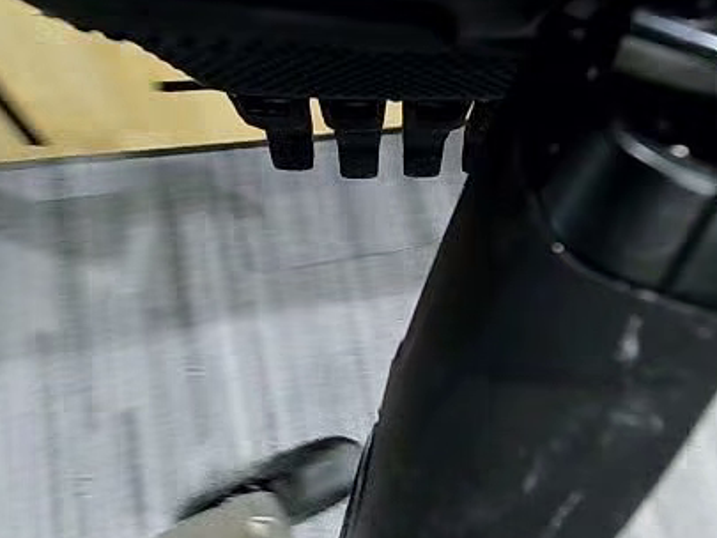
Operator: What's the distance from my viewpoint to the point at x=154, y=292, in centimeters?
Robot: It's roughly 64.5 centimeters from the lens.
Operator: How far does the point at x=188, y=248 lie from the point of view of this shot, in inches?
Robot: Approximately 26.1 inches.
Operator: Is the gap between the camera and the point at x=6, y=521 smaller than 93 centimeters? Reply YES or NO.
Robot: YES.
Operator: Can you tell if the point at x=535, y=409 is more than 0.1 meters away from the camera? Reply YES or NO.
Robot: NO.
